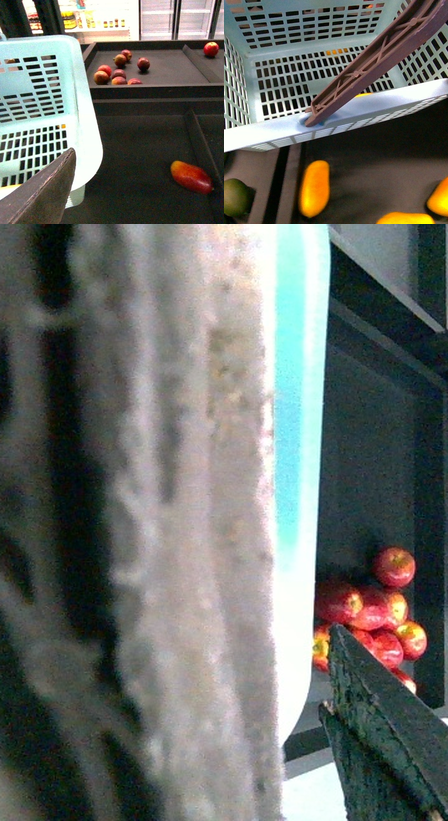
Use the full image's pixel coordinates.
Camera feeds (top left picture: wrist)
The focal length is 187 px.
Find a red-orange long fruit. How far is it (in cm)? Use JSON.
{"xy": [191, 176], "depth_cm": 48.5}
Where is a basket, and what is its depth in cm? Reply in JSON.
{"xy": [34, 117], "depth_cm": 42.5}
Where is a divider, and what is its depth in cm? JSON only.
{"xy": [200, 144], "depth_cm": 58.1}
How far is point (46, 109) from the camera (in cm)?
41.8
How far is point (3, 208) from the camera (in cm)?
6.0
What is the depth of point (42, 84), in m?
0.379
